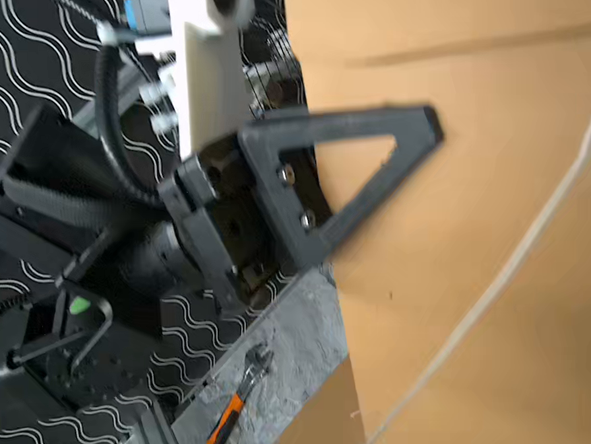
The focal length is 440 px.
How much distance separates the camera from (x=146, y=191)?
25.0cm

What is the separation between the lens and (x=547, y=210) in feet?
0.550

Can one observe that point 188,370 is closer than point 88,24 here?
No

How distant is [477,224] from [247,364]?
0.590 meters

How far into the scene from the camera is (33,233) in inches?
9.24

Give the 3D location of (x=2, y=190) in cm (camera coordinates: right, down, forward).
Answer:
(-14.2, -1.3, 22.0)

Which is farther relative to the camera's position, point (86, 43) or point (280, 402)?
point (280, 402)

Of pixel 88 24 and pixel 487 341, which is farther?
pixel 88 24

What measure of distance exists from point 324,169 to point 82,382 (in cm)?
19.8

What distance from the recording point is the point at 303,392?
2.020ft

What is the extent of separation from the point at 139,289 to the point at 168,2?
0.512 feet

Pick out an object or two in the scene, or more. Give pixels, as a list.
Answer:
- white string [514,265]

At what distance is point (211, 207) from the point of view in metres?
0.187

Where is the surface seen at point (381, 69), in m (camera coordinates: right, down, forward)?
(0.033, -0.054, 0.176)

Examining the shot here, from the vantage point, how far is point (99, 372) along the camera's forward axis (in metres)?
0.271

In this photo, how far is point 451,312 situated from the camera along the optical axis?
0.206 meters

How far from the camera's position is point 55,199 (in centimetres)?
21.9

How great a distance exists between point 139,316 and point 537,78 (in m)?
0.236
